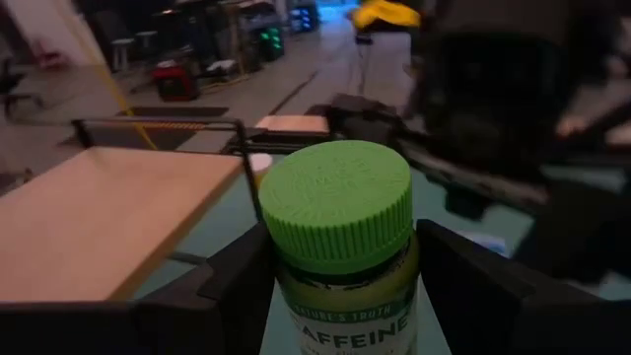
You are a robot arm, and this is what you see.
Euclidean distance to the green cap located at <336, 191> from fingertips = 3.4 centimeters.
